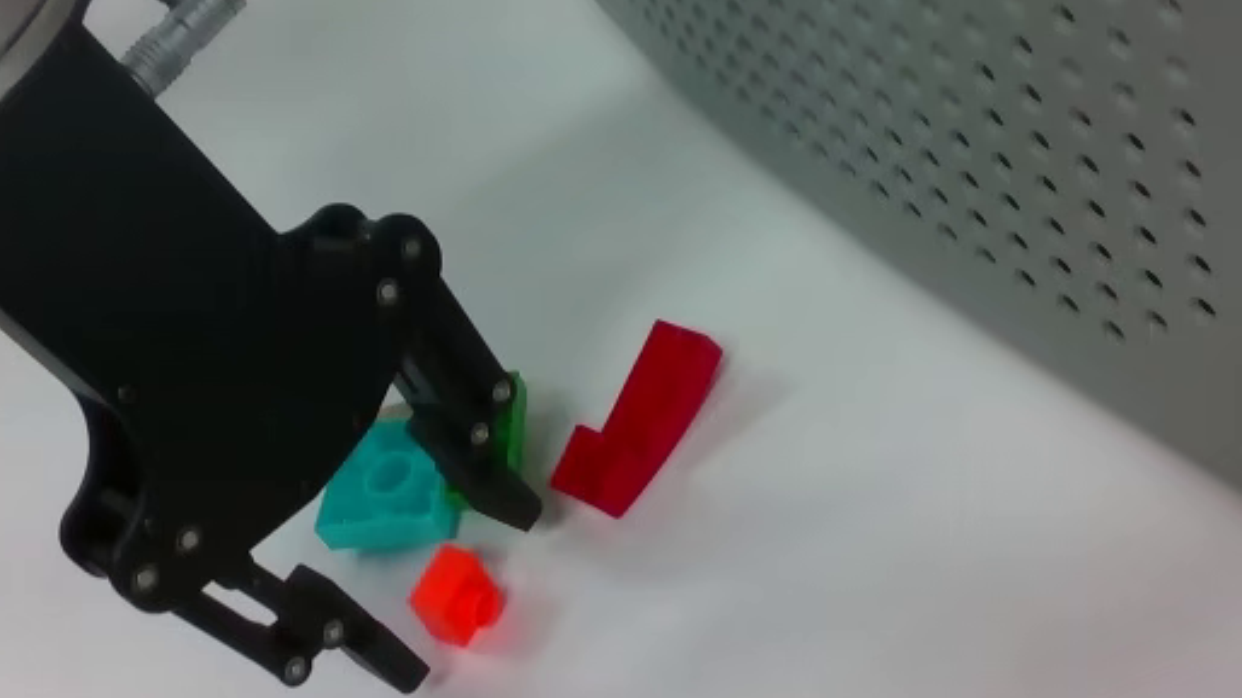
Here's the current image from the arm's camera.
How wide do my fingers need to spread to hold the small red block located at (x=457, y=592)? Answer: 1.9 centimetres.
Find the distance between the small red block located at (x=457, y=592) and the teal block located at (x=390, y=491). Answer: 3.5 centimetres.
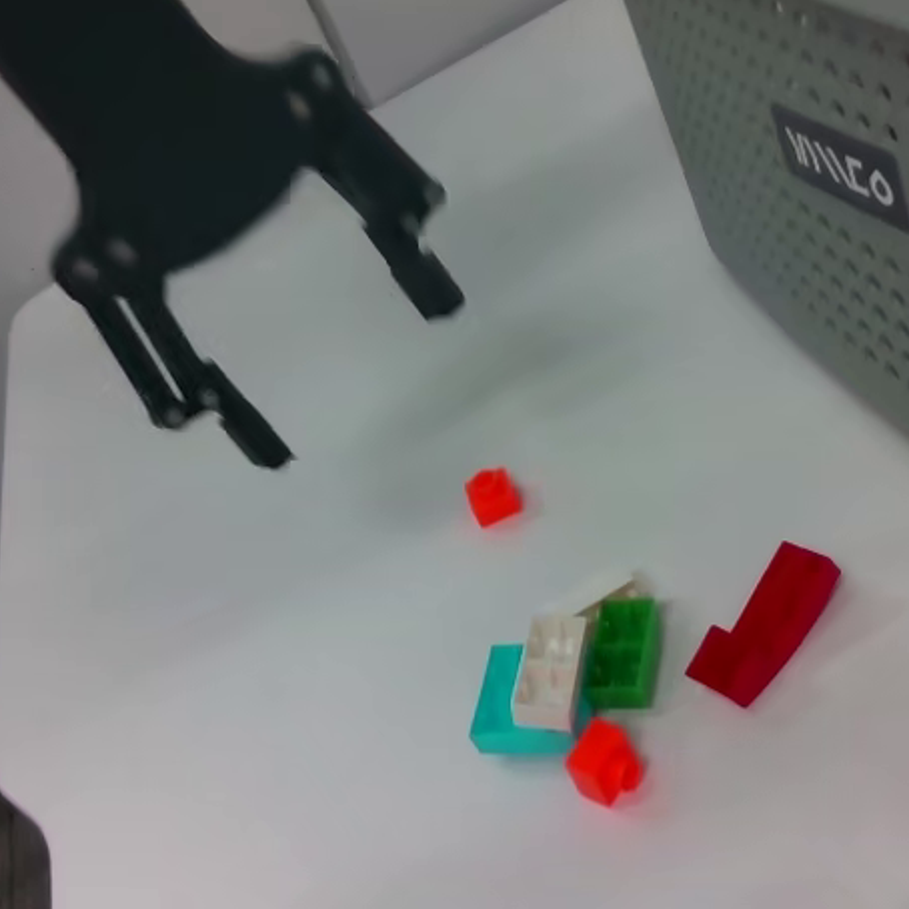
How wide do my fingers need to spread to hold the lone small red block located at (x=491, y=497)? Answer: 1.8 centimetres.
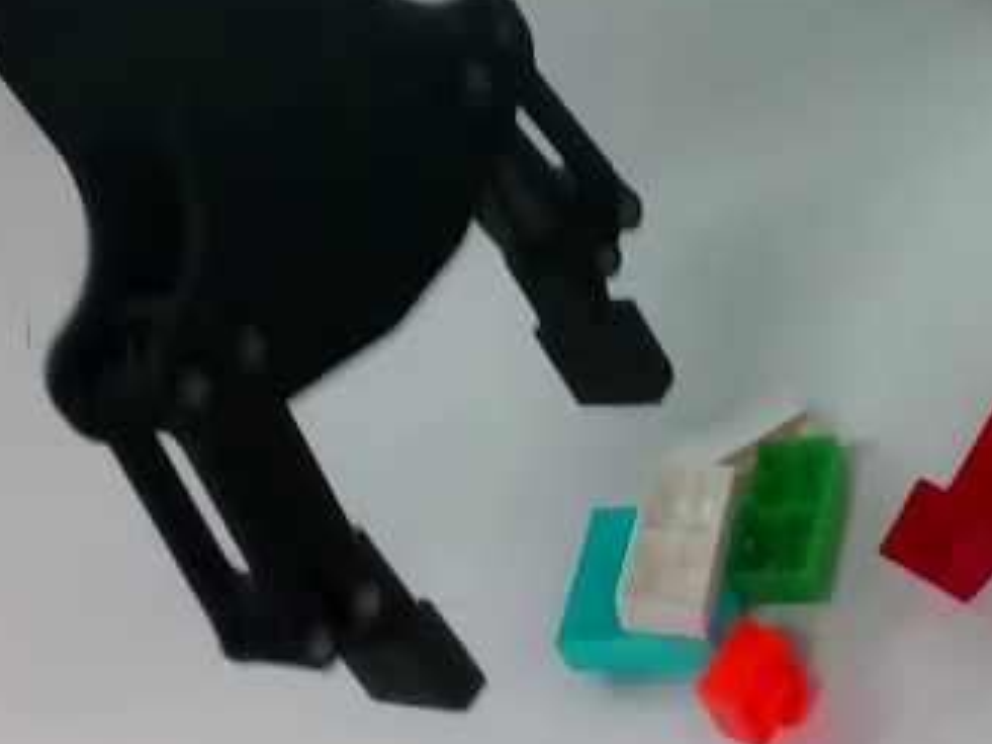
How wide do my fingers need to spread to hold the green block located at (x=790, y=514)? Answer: 1.9 centimetres.
